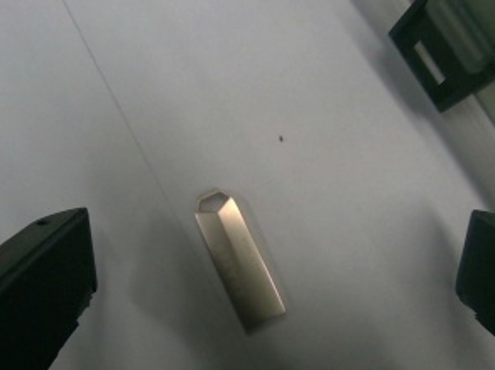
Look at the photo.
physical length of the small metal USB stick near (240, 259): 3.9 centimetres
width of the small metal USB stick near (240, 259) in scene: 1.2 centimetres
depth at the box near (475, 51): 8.0 centimetres
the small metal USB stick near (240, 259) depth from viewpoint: 10.4 centimetres
